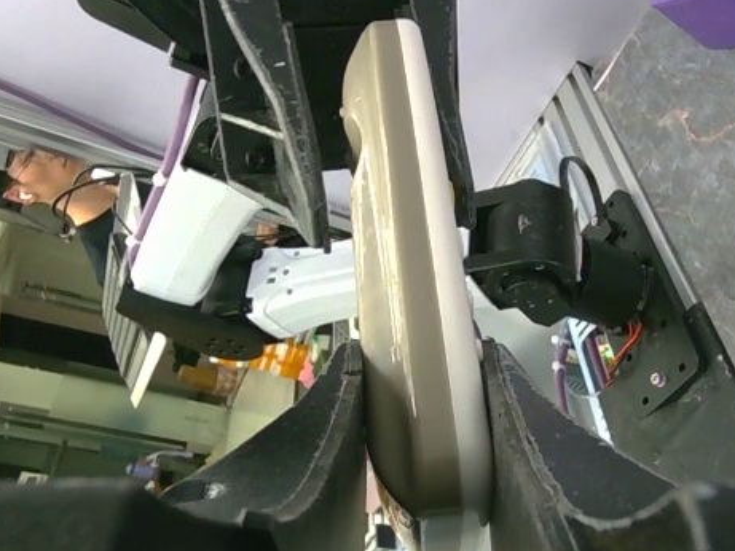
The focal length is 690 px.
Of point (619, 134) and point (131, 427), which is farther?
point (131, 427)

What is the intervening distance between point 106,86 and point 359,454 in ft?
2.404

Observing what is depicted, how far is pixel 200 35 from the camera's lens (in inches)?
12.20

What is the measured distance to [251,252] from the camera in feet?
1.850

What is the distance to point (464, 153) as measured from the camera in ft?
0.618

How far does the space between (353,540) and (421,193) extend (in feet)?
0.232

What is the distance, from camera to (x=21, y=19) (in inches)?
27.48

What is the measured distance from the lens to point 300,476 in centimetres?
7.9

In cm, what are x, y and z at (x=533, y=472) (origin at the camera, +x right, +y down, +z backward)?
(1.9, 2.3, -7.7)

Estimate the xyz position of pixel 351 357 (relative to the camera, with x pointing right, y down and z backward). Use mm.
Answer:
(-3, 16, -132)

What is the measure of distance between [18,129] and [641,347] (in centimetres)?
66.5

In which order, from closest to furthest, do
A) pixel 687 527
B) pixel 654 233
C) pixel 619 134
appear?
pixel 687 527 → pixel 654 233 → pixel 619 134

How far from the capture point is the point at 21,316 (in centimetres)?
480.4

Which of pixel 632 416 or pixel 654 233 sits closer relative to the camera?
pixel 632 416

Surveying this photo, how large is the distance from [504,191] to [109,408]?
494.9 centimetres

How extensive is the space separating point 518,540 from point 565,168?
53.4cm

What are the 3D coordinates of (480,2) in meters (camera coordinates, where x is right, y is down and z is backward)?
(0.114, -0.273, -0.679)

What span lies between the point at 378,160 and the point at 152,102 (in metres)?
0.675

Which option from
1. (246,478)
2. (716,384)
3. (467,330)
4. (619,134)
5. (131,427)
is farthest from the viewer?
(131,427)

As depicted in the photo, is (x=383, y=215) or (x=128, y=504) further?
(x=383, y=215)

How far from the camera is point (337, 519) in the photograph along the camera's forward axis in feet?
0.268

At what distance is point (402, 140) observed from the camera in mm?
147

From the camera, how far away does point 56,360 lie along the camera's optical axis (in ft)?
15.940
